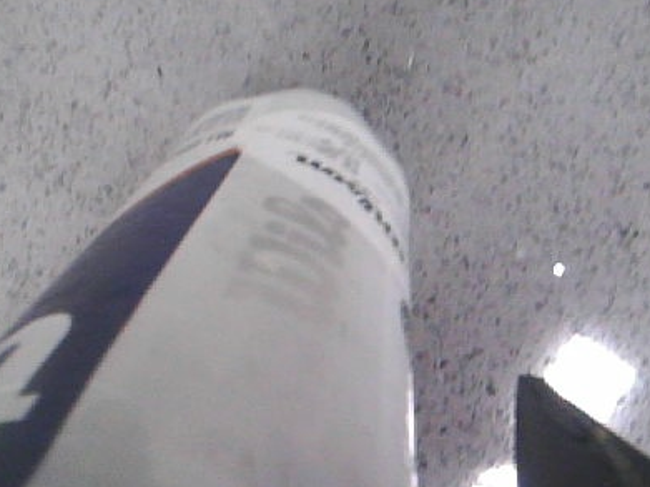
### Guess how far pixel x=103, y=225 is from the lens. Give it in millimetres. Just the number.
296

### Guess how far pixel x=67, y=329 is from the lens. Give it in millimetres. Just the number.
101

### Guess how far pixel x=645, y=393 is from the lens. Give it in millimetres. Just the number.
266

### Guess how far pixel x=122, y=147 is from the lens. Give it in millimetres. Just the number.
299

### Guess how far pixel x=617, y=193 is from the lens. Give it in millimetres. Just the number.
276

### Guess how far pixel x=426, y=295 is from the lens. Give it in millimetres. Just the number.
278

